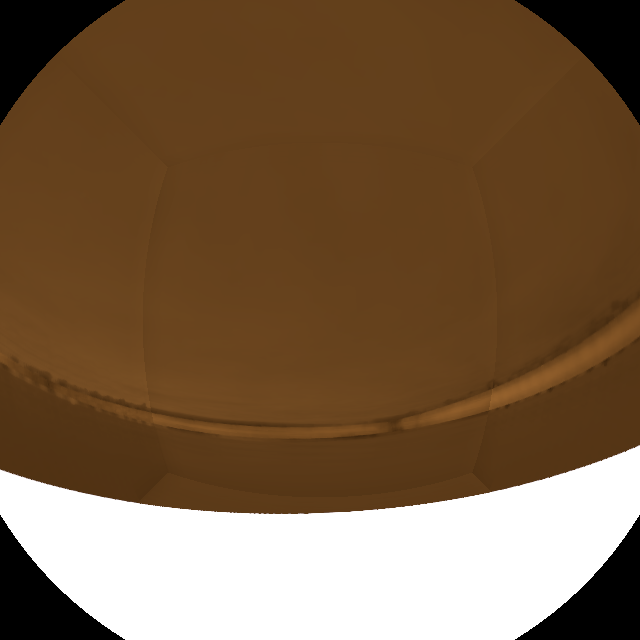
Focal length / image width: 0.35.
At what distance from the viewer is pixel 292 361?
275mm

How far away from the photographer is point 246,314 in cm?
17.6

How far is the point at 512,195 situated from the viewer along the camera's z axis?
78 millimetres

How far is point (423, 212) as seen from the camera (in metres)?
0.097

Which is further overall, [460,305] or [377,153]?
[460,305]

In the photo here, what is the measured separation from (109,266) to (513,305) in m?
0.364

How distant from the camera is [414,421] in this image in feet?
4.995

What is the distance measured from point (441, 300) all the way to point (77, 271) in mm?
306

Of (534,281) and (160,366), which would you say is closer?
(534,281)

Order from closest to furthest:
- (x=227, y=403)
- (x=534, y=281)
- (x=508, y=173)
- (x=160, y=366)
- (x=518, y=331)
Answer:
(x=508, y=173)
(x=534, y=281)
(x=518, y=331)
(x=160, y=366)
(x=227, y=403)

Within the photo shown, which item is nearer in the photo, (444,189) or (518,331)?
(444,189)

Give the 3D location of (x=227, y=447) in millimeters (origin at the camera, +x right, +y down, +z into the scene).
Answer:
(-45, 62, 91)

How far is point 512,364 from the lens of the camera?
0.432m

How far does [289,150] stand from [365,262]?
78 millimetres

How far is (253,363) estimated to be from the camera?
28.0 centimetres

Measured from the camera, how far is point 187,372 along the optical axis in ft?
1.059

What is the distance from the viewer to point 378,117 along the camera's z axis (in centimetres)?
5.8

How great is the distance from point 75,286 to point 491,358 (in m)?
0.610

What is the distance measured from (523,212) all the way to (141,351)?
420 mm

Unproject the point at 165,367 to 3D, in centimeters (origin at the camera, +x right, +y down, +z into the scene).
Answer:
(-25.3, 7.8, 30.4)

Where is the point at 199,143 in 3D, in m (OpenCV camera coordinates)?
(-0.048, -0.070, 0.061)

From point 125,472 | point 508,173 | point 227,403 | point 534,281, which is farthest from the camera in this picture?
point 227,403

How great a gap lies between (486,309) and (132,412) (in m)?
2.614
